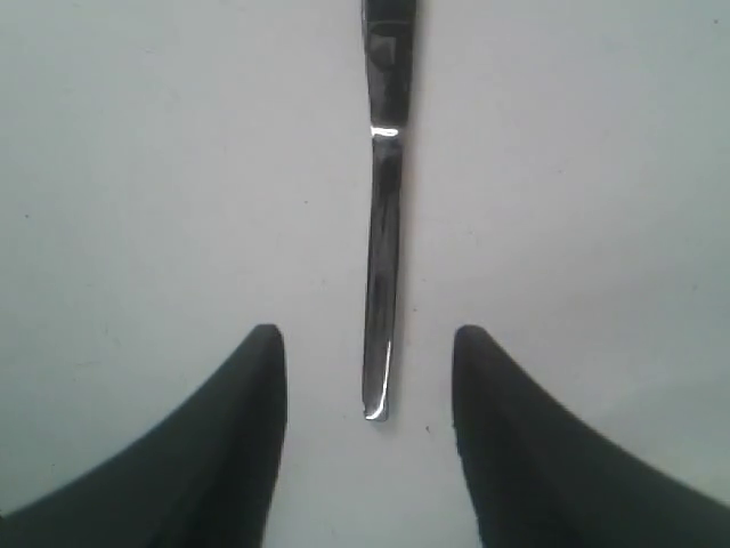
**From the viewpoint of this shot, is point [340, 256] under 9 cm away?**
nope

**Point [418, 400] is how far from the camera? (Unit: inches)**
8.3

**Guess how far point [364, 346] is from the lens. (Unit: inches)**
8.1

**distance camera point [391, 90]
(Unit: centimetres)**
17.5

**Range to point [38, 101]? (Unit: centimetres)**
19.0

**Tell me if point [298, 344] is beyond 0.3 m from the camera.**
nope

